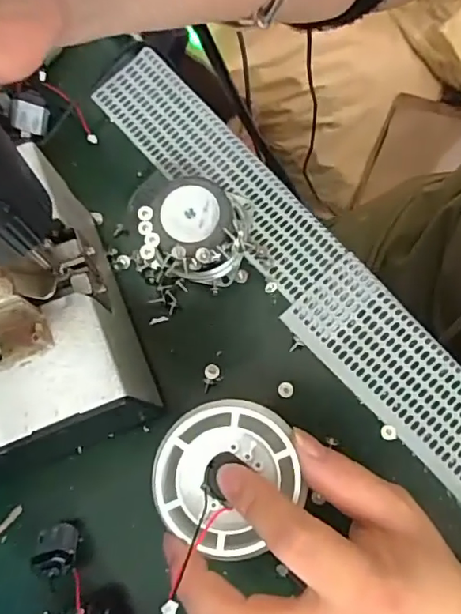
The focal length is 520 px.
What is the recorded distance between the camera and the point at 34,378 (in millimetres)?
211

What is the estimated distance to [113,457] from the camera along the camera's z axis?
0.911 feet

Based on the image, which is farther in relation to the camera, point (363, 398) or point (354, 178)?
point (354, 178)

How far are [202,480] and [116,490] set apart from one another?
0.094 metres

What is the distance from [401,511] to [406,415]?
8.6cm

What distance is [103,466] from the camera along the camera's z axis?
27.8cm

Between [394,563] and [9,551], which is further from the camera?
[9,551]

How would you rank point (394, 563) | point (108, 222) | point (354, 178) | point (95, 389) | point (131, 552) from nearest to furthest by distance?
point (394, 563)
point (95, 389)
point (131, 552)
point (108, 222)
point (354, 178)

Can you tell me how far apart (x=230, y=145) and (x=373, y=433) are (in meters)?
0.186

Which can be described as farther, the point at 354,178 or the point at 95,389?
the point at 354,178

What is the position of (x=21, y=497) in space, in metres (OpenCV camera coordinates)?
(-0.111, 0.102, 0.278)

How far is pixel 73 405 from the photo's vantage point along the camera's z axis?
207 millimetres

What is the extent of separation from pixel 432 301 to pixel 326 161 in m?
0.561

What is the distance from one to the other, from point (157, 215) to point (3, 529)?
0.185 m

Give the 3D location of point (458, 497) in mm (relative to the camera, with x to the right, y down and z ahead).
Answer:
(119, 100, 257)

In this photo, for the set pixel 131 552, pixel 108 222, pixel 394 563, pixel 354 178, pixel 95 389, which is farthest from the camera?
pixel 354 178

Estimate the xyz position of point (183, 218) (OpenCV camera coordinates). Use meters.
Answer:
(-0.024, -0.046, 0.280)

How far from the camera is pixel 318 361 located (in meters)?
0.282

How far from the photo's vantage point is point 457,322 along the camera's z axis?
36.0cm

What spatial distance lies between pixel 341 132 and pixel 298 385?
705 millimetres

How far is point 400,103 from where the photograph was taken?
86.7 cm

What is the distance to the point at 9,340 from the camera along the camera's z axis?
0.702ft

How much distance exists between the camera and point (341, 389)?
0.908 feet
